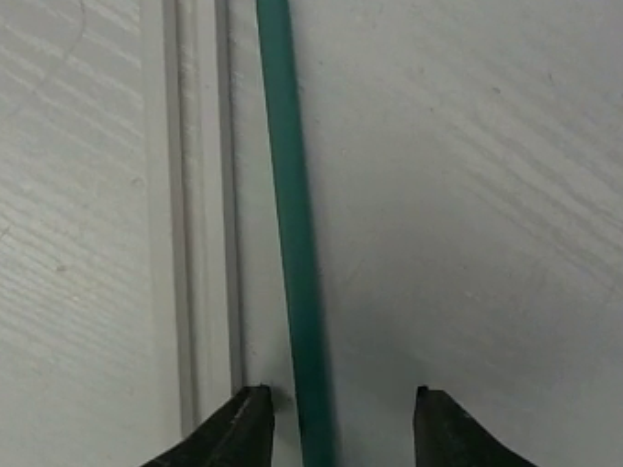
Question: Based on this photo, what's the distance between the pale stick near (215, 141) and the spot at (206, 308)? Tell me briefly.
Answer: Straight line: 3.3 centimetres.

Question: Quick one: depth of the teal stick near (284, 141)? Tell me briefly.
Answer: It's 13.6 centimetres away.

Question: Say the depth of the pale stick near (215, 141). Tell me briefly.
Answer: About 13.7 centimetres from the camera.

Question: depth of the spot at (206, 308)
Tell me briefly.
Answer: It's roughly 14.5 centimetres from the lens.

